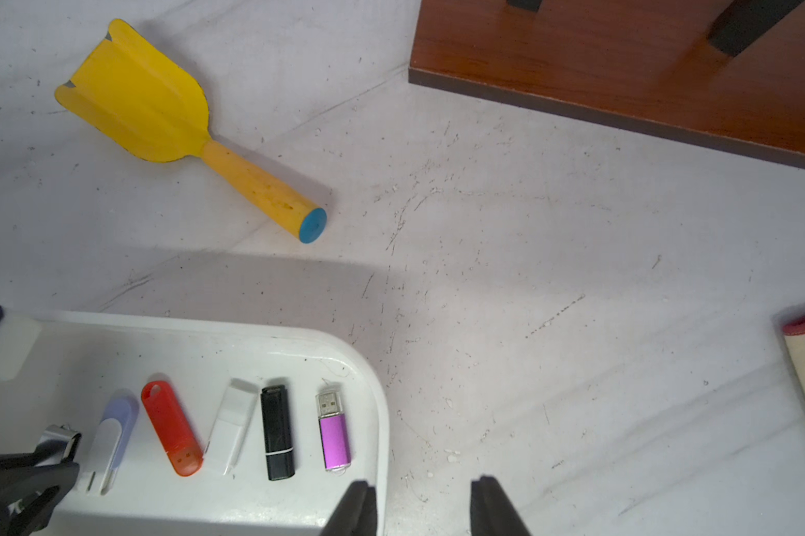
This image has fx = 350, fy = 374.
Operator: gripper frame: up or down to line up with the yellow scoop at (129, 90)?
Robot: up
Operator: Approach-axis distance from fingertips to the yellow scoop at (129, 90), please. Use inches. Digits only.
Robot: 8.8
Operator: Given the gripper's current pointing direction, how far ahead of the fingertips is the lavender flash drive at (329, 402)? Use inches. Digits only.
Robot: 4.9
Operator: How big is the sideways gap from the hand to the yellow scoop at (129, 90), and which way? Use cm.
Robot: left: 21.5
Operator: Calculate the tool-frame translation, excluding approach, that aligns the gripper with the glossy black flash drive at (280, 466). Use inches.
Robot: left: 3.8 and down: 4.3
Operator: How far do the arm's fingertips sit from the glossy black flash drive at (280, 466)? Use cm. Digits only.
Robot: 17.4
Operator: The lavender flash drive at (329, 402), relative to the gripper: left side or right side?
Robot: left
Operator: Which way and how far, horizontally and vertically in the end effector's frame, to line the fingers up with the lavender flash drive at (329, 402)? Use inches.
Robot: left: 2.6 and down: 3.1
